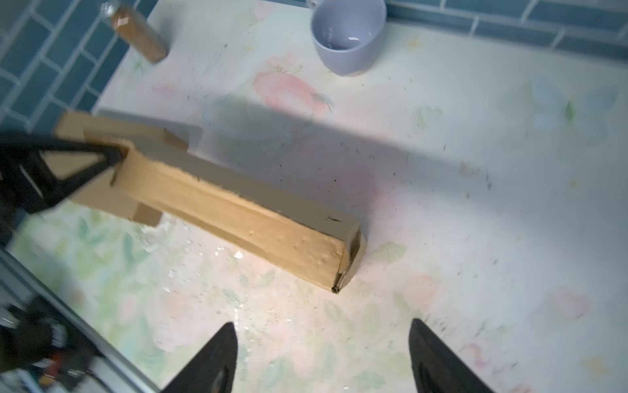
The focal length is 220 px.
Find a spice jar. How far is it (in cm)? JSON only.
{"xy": [129, 25], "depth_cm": 44.6}
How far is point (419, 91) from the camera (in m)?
0.38
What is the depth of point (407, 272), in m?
0.32
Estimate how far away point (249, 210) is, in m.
0.20
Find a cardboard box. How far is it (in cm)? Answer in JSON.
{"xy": [73, 120], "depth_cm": 45.4}
